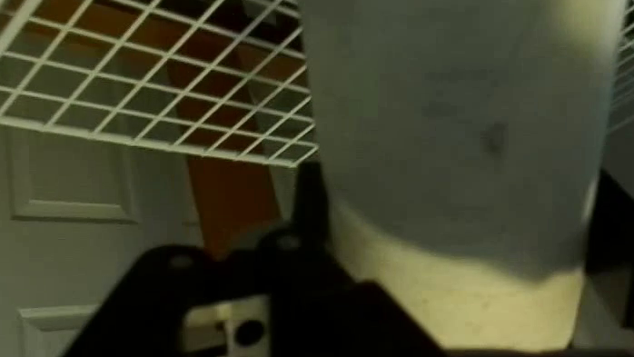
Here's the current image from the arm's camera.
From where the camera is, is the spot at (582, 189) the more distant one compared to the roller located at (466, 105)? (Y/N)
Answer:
Y
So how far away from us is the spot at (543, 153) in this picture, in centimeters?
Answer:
Around 11.9 centimeters.
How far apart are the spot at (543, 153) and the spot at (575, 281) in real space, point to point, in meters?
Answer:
Best guess: 0.043 meters.
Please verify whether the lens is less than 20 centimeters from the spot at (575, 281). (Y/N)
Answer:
Y
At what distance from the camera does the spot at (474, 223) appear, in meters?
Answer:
Roughly 0.126 meters.
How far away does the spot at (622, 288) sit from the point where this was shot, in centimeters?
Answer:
13.6 centimeters, roughly.
